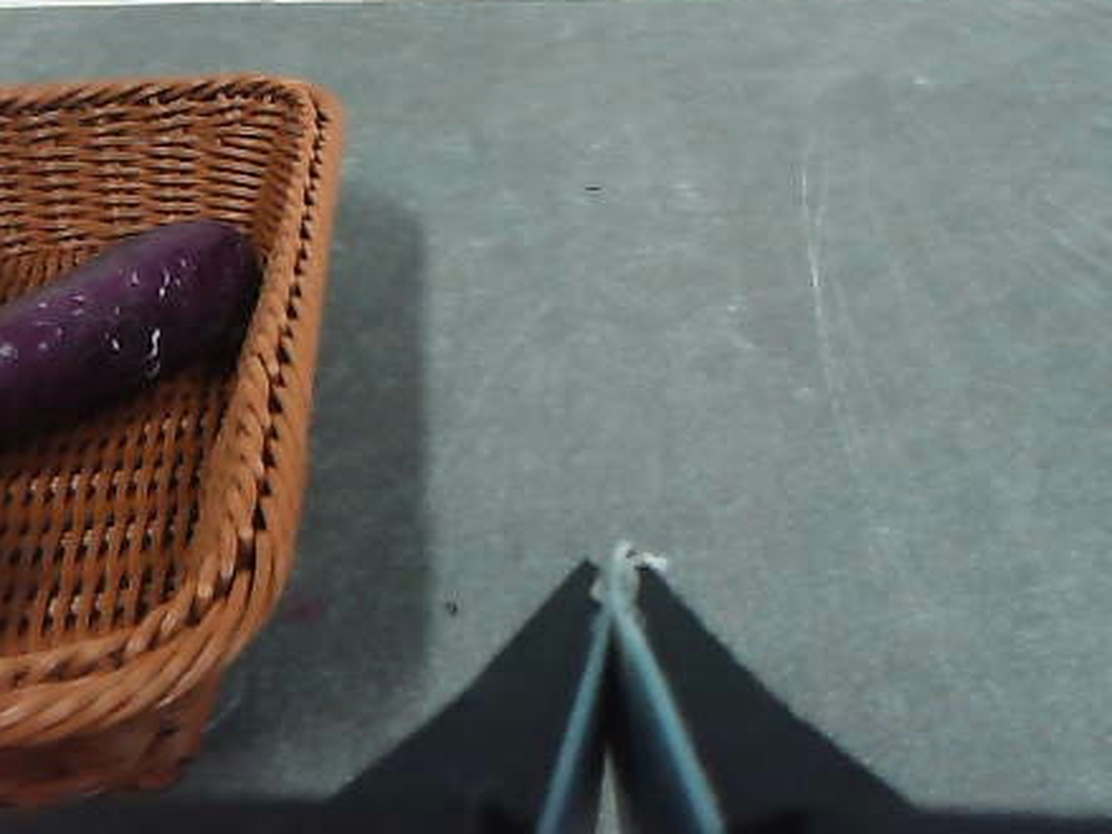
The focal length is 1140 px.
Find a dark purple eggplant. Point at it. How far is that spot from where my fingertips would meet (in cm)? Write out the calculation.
Where the fingertips would meet: pixel (624, 584), depth ≈ 13.4 cm
Dark purple eggplant: pixel (163, 302), depth ≈ 31.6 cm
Forward = object depth - fingertip depth = 31.6 - 13.4 = 18.2 cm
Right of the fingertips ≈ -12.7 cm
Down from the fingertips ≈ -4.3 cm
Distance = √(forward² + right² + down²) = √(18.2² + (-12.7)² + (-4.3)²) = 22.6 cm
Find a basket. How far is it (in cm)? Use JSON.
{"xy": [117, 546], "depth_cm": 28.8}
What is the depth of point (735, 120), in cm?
55.9
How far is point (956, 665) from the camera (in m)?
0.277
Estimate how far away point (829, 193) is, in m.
0.492
